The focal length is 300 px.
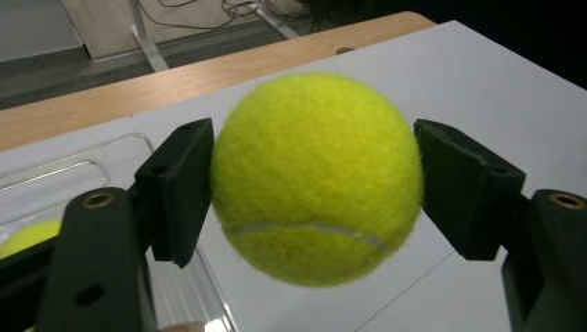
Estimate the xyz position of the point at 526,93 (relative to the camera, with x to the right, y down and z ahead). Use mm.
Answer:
(346, -108, 442)

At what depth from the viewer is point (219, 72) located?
43.9 cm

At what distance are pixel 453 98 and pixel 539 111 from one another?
123 millimetres

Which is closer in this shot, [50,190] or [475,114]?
[50,190]

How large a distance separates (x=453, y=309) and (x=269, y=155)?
233 mm

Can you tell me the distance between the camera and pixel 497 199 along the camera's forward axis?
3.04 inches

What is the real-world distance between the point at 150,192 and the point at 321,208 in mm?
43

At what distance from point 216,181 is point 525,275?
0.08m

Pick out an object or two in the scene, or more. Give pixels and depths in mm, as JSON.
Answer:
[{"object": "fuzzy yellow tennis ball", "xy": [317, 177], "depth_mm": 70}]

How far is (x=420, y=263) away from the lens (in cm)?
25.2

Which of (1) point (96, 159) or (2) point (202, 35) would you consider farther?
(2) point (202, 35)

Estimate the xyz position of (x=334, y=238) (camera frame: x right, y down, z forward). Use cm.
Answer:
(1.0, 1.8, 7.4)

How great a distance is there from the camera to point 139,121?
33.1cm

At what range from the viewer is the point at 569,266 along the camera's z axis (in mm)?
54

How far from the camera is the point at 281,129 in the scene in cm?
7.3

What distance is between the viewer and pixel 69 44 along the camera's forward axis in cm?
147.1

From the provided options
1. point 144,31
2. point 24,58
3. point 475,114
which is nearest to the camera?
point 475,114

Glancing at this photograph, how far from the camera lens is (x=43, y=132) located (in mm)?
338
